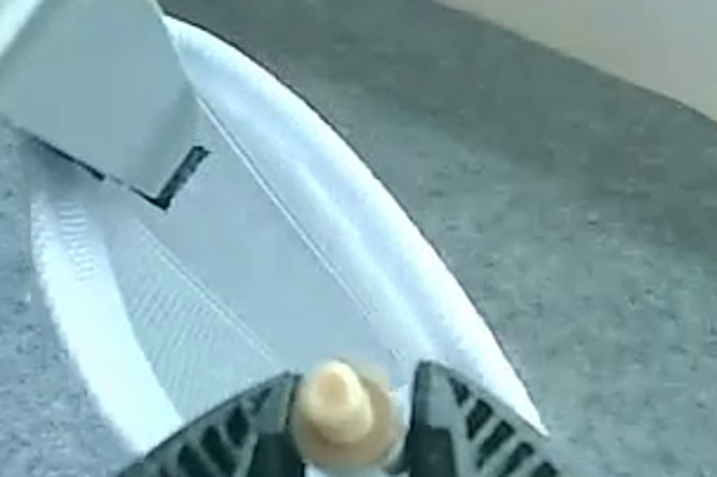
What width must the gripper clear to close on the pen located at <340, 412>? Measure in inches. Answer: approx. 0.5 inches
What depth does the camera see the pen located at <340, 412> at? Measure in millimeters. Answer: approx. 117 millimeters
